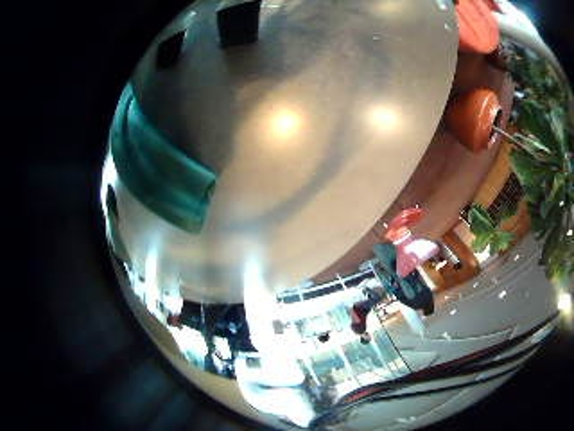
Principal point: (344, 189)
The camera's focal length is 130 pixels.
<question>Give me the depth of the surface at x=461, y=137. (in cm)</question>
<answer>approximately 99.4 centimetres</answer>
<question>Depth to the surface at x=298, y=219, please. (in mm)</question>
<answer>approximately 101 millimetres</answer>
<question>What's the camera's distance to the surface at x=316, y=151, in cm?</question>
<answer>approximately 7.4 centimetres</answer>
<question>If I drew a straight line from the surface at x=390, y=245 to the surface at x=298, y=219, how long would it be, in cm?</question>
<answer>approximately 251.5 centimetres</answer>
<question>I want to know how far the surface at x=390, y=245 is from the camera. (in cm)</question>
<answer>approximately 225.5 centimetres</answer>
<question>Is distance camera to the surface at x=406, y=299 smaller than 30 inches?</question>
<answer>no</answer>
